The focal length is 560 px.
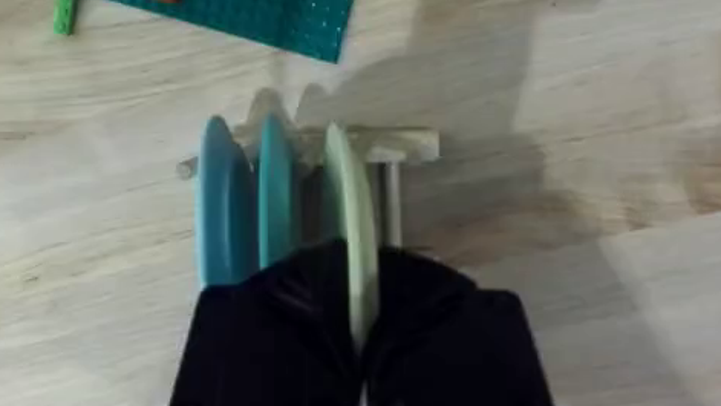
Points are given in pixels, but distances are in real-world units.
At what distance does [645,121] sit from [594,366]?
140mm

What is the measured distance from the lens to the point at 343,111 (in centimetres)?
30.4

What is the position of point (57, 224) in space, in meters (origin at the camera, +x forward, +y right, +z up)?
(0.334, -0.182, -0.013)

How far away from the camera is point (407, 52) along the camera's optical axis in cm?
29.6

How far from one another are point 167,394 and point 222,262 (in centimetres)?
18.2

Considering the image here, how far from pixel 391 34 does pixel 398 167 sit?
0.070m

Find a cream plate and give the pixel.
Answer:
(348, 216)

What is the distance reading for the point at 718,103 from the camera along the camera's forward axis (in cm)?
28.7

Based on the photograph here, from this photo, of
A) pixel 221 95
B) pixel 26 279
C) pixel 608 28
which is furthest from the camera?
pixel 26 279

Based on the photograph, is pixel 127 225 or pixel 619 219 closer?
pixel 619 219

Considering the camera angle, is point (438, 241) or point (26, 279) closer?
point (438, 241)

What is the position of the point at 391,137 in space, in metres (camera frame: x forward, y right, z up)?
(0.283, 0.015, 0.033)

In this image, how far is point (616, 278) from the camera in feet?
1.020

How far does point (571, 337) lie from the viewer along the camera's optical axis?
32.0 centimetres

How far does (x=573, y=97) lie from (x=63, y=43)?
0.911 ft

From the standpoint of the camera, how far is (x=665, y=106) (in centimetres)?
29.0

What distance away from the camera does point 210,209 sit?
215mm

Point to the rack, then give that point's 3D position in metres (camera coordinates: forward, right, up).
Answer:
(384, 155), at (0.279, 0.012, 0.024)

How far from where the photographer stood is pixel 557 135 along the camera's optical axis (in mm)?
298
